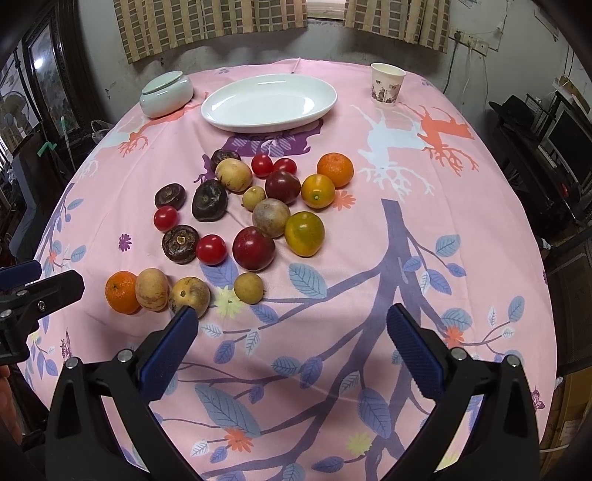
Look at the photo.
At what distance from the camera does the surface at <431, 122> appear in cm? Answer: 35
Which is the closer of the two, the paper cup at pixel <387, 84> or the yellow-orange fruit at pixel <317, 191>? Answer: yellow-orange fruit
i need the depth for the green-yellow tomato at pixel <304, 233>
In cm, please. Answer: 21
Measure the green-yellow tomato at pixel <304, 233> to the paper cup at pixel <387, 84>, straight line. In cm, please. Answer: 37
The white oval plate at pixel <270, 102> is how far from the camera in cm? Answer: 39
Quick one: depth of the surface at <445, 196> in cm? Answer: 26
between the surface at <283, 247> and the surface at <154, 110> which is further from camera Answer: surface at <154, 110>
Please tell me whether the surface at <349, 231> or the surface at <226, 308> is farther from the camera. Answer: surface at <349, 231>
